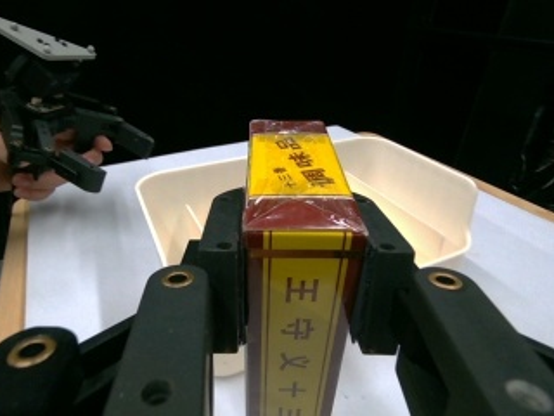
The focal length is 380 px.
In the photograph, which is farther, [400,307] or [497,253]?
[497,253]

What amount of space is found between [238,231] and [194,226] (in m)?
0.22

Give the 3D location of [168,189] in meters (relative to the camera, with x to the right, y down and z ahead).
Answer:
(-0.087, -0.015, 0.298)

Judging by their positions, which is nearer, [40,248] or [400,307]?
[400,307]

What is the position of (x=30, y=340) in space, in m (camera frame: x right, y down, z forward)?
(-0.038, 0.021, 0.056)

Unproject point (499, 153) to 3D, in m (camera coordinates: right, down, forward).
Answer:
(0.832, -0.205, 1.449)

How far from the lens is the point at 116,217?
401mm

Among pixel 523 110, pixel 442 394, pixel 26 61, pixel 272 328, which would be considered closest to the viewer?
pixel 442 394

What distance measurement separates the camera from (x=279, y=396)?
104 mm

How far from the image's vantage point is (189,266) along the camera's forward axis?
73 mm

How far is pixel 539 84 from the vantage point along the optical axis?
4.369 ft

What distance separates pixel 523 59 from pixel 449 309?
1499 millimetres

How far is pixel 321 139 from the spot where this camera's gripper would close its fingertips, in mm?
30

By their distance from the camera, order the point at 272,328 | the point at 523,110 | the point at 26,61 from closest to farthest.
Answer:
1. the point at 272,328
2. the point at 26,61
3. the point at 523,110

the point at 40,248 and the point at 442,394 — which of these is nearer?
the point at 442,394

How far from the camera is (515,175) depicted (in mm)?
1628

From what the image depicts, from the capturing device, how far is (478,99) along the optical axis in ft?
4.17

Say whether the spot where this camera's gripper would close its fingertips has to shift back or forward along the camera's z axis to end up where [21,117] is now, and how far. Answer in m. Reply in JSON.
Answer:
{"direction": "forward", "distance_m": 0.185}

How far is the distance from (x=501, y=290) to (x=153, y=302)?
0.33m

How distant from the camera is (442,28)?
1.26m

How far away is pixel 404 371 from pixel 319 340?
22 millimetres

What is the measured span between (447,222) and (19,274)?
38.9 cm

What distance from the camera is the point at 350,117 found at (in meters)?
1.28

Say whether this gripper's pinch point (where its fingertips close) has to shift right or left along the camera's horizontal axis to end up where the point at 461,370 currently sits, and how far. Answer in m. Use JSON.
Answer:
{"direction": "right", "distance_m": 0.022}

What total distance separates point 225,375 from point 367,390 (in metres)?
0.09

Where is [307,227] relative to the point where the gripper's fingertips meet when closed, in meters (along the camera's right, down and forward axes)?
(0.003, -0.002, -0.036)

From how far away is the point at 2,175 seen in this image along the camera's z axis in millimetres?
344
